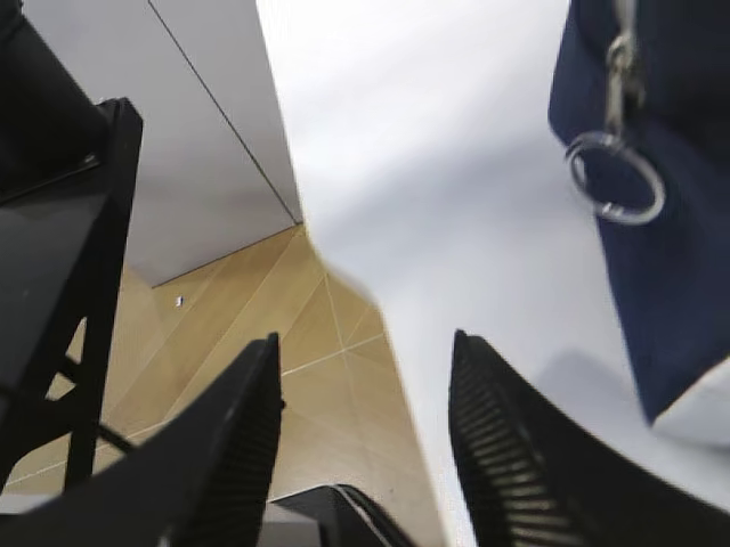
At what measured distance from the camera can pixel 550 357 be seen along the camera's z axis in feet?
0.70

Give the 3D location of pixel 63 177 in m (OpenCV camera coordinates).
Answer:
(-0.211, -0.052, 0.392)

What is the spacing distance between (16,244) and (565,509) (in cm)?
41.3

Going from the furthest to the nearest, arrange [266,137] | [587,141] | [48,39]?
[266,137]
[48,39]
[587,141]

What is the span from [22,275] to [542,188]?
327 millimetres

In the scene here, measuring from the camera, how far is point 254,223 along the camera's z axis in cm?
140.1

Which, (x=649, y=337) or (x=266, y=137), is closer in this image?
(x=649, y=337)

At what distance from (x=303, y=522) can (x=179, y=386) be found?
526 millimetres

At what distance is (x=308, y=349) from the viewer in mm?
1196

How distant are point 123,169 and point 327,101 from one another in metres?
0.15

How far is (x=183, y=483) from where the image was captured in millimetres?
68

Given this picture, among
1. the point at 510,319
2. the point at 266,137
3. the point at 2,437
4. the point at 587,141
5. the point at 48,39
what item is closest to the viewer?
the point at 587,141

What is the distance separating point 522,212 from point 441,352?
0.259 ft

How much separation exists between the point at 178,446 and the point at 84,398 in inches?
12.60

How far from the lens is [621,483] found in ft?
0.22

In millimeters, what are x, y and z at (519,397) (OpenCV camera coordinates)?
(24, 23, 90)

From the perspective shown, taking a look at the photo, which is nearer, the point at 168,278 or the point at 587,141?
the point at 587,141

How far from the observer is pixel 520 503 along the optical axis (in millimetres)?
73

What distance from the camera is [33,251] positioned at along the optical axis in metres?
0.37

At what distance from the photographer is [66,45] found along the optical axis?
1.01m

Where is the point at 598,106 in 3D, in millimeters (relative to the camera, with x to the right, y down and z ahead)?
(66, -42, 161)

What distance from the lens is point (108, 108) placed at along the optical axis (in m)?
0.43

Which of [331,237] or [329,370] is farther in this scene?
[329,370]
